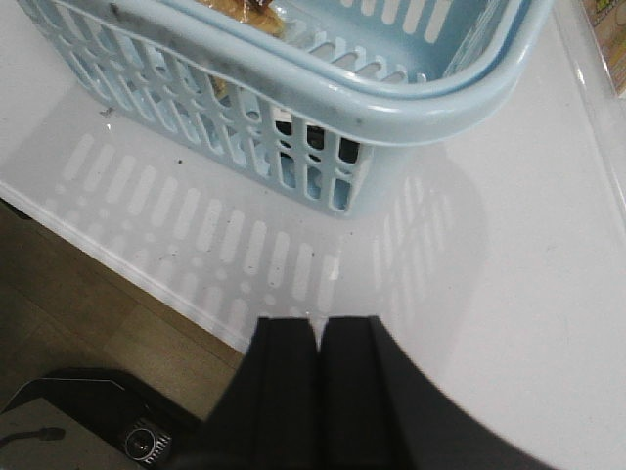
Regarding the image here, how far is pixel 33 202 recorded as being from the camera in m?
0.356

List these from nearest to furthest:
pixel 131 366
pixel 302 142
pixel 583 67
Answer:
pixel 302 142, pixel 583 67, pixel 131 366

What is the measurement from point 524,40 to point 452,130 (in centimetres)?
4.7

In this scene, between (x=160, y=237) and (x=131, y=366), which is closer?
(x=160, y=237)

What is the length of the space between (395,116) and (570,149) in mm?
287

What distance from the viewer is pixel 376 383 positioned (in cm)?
8.8

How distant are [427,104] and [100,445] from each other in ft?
2.755

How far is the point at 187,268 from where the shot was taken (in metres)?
0.344

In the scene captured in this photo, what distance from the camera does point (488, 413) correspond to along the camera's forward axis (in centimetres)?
31.7

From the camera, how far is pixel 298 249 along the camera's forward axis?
0.354 m

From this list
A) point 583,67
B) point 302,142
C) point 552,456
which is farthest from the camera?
point 583,67

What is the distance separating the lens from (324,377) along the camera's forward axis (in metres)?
0.093

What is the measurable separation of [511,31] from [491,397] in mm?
232

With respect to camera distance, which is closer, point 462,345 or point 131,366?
point 462,345

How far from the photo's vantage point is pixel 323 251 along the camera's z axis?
1.162 feet

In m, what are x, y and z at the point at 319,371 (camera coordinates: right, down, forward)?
(0.002, 0.029, 0.096)

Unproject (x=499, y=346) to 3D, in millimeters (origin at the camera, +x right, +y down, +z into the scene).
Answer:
(131, 84, 334)

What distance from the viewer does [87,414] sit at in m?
0.868

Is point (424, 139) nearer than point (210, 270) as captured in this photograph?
Yes

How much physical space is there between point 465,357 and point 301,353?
26.5 centimetres

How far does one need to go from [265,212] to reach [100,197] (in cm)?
12.3

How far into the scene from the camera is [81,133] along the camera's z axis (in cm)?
37.9

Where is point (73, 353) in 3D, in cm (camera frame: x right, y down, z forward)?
(-51.7, 28.5, 106.4)
